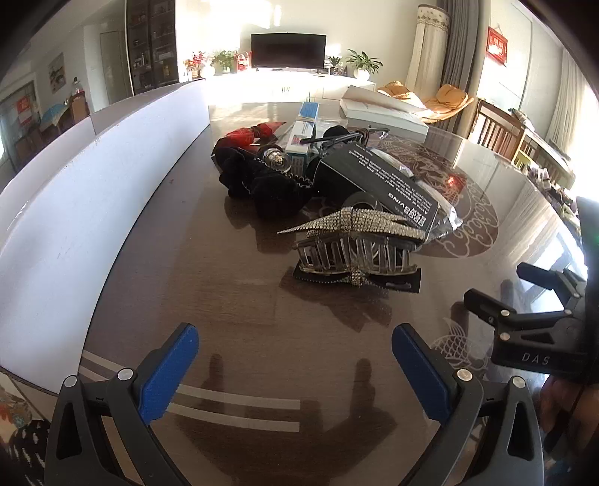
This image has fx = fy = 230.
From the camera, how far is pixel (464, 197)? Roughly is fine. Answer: 26 centimeters
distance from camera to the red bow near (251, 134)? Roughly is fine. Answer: 29 centimeters
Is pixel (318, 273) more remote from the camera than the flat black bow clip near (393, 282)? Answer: Yes
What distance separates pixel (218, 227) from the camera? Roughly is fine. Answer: 20 centimeters
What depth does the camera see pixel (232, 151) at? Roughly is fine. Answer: 21 centimeters
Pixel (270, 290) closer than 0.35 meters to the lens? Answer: Yes
